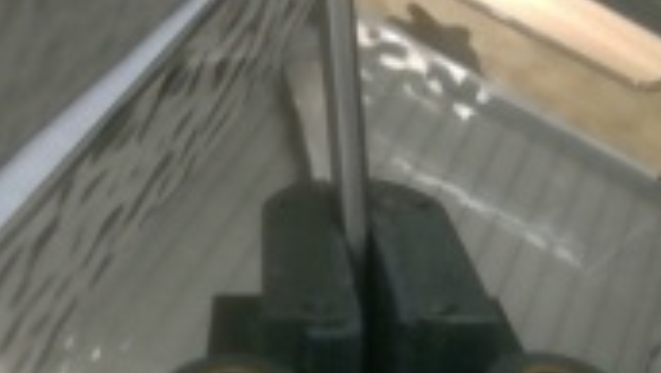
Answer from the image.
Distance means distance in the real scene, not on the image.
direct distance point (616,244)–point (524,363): 22.5 cm
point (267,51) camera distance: 26.4 cm
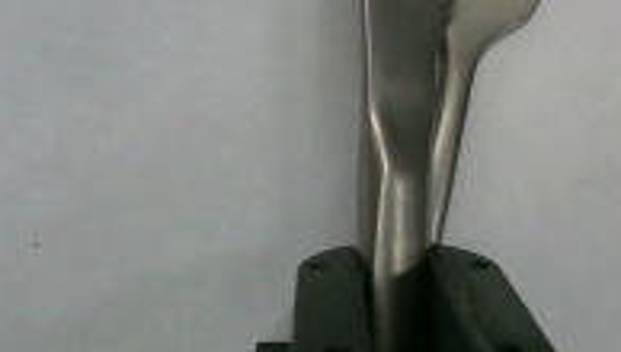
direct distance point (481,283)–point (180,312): 4.9 cm
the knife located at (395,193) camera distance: 9.6 cm
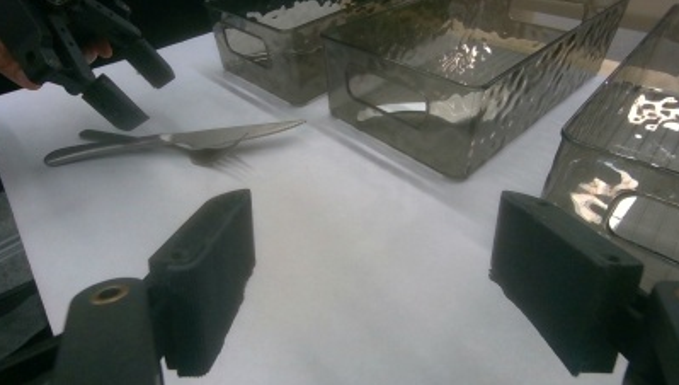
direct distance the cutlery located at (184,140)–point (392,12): 22.7 cm
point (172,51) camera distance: 49.7 cm
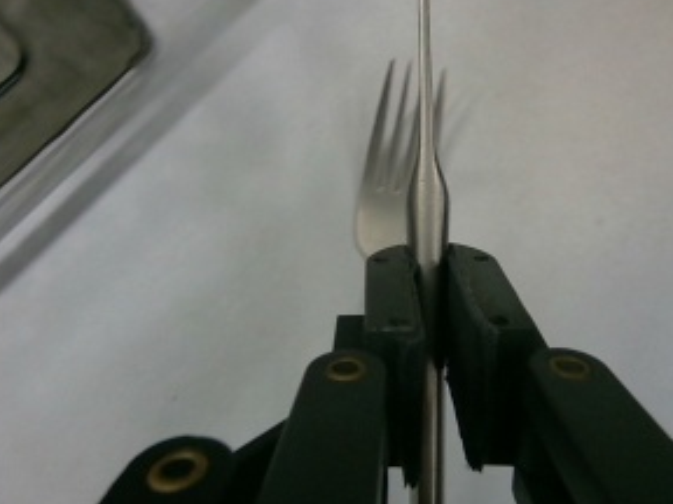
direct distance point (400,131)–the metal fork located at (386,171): 1.5 cm
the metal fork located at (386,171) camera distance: 17.2 cm
